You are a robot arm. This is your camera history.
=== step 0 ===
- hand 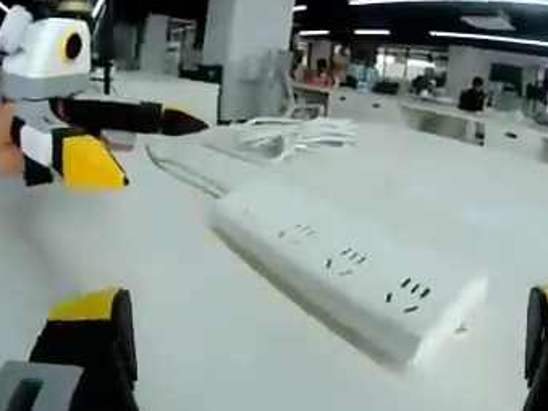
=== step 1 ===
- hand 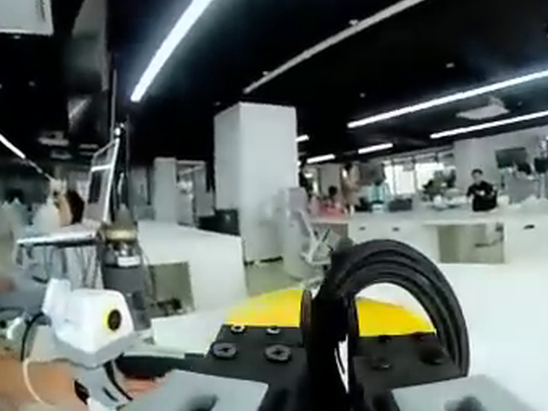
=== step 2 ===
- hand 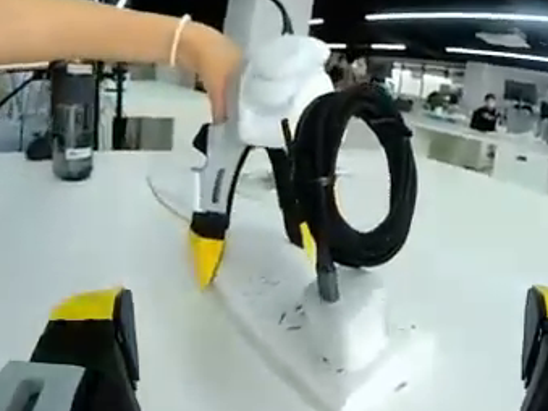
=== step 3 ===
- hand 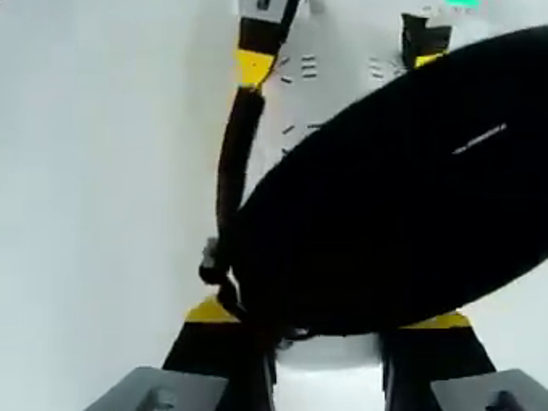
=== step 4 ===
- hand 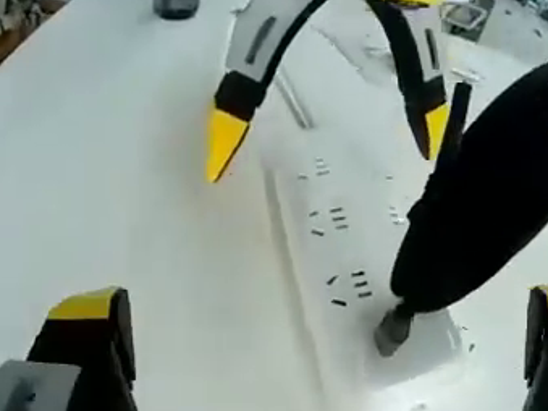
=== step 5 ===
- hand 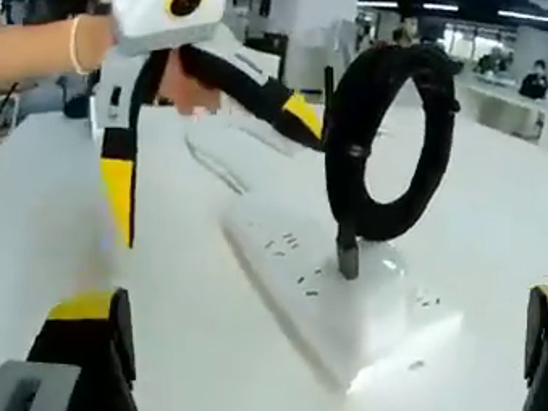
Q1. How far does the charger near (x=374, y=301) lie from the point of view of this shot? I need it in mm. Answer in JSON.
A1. {"answer_mm": 191}

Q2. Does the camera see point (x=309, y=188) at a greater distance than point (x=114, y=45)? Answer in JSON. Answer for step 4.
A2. {"answer": false}

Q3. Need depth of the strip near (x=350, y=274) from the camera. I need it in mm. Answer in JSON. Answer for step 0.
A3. {"answer_mm": 193}

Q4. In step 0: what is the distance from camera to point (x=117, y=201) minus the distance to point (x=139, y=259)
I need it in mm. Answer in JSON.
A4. {"answer_mm": 87}

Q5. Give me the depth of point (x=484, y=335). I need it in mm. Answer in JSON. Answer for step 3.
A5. {"answer_mm": 172}

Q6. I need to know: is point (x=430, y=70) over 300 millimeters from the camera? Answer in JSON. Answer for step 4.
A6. {"answer": false}

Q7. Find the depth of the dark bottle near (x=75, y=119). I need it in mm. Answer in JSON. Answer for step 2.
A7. {"answer_mm": 448}

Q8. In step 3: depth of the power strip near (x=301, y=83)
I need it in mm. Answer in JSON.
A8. {"answer_mm": 188}

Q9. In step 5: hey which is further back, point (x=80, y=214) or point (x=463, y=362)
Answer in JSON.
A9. {"answer": "point (x=80, y=214)"}

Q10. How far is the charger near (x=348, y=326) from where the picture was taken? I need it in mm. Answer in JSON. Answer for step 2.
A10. {"answer_mm": 156}

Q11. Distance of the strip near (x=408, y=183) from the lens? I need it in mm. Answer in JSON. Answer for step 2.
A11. {"answer_mm": 192}

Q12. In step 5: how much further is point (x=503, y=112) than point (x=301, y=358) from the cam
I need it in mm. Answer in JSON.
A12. {"answer_mm": 2263}

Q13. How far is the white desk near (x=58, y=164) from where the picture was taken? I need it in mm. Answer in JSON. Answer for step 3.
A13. {"answer_mm": 202}

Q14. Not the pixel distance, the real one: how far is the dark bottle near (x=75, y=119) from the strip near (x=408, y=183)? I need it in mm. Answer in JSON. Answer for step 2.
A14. {"answer_mm": 477}

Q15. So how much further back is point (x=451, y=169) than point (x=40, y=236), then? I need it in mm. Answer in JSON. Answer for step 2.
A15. {"answer_mm": 555}

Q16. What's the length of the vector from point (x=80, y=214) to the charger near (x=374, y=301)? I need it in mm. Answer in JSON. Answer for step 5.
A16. {"answer_mm": 278}

